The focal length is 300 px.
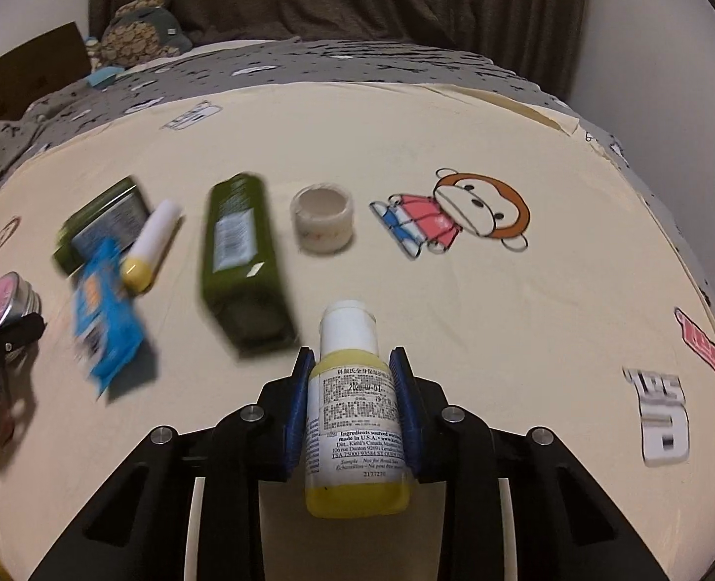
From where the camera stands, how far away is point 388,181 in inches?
8.38

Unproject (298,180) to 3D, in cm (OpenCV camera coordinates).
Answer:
(-4.3, -8.0, 20.9)

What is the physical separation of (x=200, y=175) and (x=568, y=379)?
0.953 ft

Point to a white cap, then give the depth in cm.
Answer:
[349, 329], 11.0 cm

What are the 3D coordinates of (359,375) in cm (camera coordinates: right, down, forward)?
(0.1, 2.6, 9.2)

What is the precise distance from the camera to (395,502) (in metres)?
0.069

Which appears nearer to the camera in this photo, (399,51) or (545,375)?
(545,375)

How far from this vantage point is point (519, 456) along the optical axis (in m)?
0.065

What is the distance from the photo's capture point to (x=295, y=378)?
9.5 centimetres

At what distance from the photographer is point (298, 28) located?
36.23 inches

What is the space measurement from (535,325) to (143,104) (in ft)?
2.168

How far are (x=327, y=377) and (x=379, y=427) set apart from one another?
0.077 ft

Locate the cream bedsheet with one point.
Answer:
(498, 329)

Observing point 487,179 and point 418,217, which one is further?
point 487,179

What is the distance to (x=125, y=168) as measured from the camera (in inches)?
9.27

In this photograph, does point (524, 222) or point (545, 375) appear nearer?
point (545, 375)

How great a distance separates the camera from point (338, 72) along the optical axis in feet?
1.331

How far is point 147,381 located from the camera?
0.114 meters

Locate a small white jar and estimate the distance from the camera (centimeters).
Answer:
[323, 216], 15.2 centimeters

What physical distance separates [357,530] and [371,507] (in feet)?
0.112
